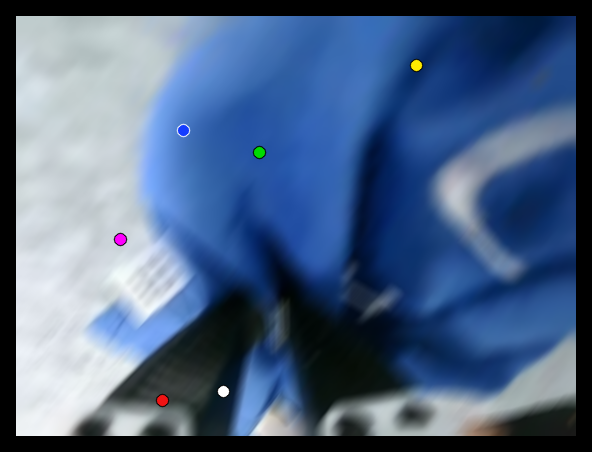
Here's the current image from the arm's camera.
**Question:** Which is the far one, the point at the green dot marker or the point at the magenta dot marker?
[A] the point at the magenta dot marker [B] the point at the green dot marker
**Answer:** A

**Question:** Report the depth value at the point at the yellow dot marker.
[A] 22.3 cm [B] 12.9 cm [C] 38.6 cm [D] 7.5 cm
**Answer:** D

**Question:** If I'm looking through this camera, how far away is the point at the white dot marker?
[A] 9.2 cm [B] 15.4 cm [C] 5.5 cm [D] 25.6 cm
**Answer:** A

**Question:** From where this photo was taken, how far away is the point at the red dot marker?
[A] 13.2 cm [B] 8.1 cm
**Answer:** B

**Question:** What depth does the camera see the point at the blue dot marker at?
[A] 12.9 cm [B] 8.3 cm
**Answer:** B

